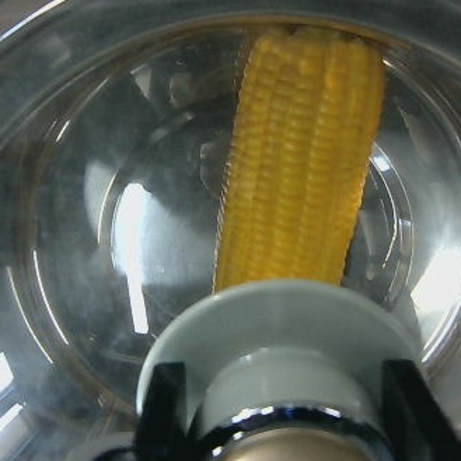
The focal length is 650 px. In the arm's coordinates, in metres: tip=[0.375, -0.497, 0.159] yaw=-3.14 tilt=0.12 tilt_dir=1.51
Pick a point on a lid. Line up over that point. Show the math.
Lid: pixel (32, 185)
Spot straight below the gripper: (270, 280)
Error right in the image ≈ -0.086 m
Error up in the image ≈ 0.031 m
Image right, in the arm's axes = (cos(yaw), sin(yaw)) = (cos(-3.14), sin(-3.14)) = (-1.000, -0.002)
Image up, in the arm's axes = (-sin(yaw), cos(yaw)) = (0.002, -1.000)
Move = error right × image right + error up × image up = -0.086 × (-1.000, -0.002) + 0.031 × (0.002, -1.000) = (0.086, -0.031) m
New position = tip + move = (0.375, -0.497) + (0.086, -0.031) = (0.461, -0.528) m
Length of the move = √(0.086² + (-0.031)²) = 0.091 m
Lined up to begin with (within 0.02 m)? 0.091 ≥ 0.02, so no
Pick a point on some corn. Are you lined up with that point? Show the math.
Corn: pixel (310, 100)
Spot straight below the gripper: (270, 280)
Error right in the image ≈ 0.013 m
Error up in the image ≈ 0.064 m
Image right, in the arm's axes = (cos(yaw), sin(yaw)) = (cos(-3.14), sin(-3.14)) = (-1.000, -0.002)
Image up, in the arm's axes = (-sin(yaw), cos(yaw)) = (0.002, -1.000)
Move = error right × image right + error up × image up = 0.013 × (-1.000, -0.002) + 0.064 × (0.002, -1.000) = (-0.013, -0.064) m
New position = tip + move = (0.375, -0.497) + (-0.013, -0.064) = (0.362, -0.561) m
Length of the move = √((-0.013)² + (-0.064)²) = 0.065 m
Lined up (within 0.02 m)? 0.065 ≥ 0.02, so no
